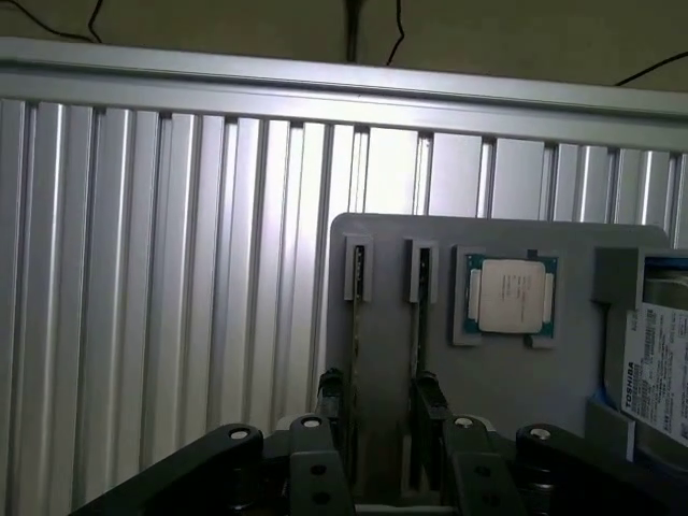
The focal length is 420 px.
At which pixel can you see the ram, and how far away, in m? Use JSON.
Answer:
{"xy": [355, 324], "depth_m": 0.244}

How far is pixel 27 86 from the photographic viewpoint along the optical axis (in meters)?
0.25

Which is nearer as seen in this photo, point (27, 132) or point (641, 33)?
point (27, 132)

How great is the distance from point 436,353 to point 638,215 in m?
0.15

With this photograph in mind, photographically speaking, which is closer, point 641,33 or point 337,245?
point 337,245

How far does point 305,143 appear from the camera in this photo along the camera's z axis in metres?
0.26

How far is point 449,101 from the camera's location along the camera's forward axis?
261 mm

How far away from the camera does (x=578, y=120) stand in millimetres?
262

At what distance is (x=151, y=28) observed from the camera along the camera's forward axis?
3.435ft

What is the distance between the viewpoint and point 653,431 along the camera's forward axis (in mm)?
211

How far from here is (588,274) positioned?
0.841 ft

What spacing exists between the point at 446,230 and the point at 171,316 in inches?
6.87

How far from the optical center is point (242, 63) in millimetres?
254

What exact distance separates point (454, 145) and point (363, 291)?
0.354 ft

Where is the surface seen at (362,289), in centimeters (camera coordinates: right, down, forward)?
(1.1, 1.5, 23.7)

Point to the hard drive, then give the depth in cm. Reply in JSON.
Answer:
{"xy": [669, 288], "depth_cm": 20.5}

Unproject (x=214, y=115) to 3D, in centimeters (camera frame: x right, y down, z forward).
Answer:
(-7.8, -9.0, 25.7)

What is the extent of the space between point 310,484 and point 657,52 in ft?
4.73

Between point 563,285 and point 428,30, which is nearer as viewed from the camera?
point 563,285
